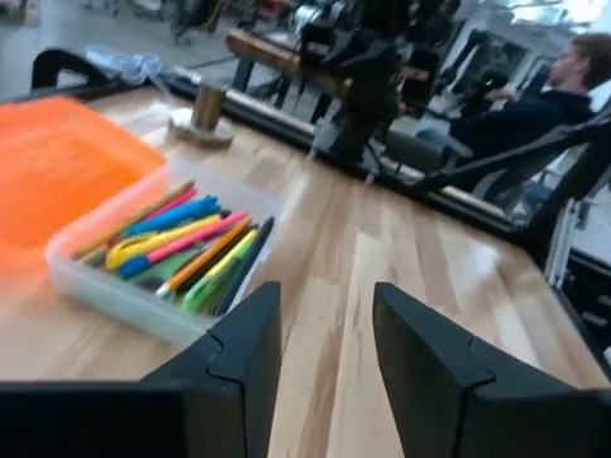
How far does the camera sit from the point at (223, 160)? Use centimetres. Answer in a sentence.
The range from the camera to the point at (223, 160) is 57.5 cm.
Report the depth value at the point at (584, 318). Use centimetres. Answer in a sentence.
The camera sees the point at (584, 318) at a depth of 76.5 cm.
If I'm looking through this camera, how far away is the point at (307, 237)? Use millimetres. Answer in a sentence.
Seen from the camera, the point at (307, 237) lies at a depth of 483 mm.
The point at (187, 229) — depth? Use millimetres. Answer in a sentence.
The estimated depth of the point at (187, 229) from the camera is 368 mm.
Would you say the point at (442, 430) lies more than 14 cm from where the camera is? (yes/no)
No
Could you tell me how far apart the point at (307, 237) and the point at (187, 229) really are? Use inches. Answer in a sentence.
Measured in 3D, the distance from the point at (307, 237) to the point at (187, 229) is 6.2 in.
